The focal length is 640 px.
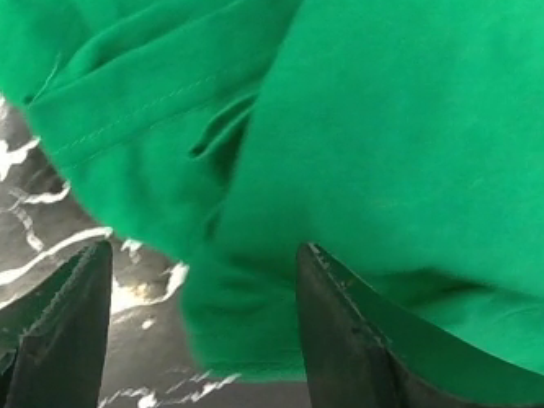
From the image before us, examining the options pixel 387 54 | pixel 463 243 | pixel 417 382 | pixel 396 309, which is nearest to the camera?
pixel 417 382

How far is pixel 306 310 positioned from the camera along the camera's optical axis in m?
0.138

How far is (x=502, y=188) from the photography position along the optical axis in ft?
0.557

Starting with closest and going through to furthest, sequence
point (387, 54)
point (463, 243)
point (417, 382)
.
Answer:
point (417, 382)
point (387, 54)
point (463, 243)

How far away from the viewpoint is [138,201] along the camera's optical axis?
0.558 feet

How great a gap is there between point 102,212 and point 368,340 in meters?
0.100

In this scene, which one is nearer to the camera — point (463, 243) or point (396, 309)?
point (396, 309)

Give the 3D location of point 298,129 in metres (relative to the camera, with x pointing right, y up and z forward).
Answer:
(0.006, 0.017, 0.151)

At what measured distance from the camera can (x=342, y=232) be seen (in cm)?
16.3

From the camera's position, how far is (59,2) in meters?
0.152

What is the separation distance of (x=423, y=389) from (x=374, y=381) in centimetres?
1.5

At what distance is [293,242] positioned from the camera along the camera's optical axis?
162 mm

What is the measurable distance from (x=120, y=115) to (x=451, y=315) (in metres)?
0.106

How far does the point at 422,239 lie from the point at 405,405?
0.100 m

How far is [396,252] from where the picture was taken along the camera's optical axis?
16.8 centimetres

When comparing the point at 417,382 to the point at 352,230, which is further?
the point at 352,230

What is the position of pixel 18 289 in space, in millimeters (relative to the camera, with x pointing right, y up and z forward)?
(-74, -25, 183)

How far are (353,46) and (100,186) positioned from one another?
0.074 metres

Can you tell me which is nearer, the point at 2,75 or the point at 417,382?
the point at 417,382

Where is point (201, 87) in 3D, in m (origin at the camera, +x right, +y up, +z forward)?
(-0.018, 0.030, 0.162)

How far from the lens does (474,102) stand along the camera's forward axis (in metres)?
0.161

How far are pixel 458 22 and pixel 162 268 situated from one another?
10.7 cm

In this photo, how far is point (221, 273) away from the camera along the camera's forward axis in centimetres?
16.4
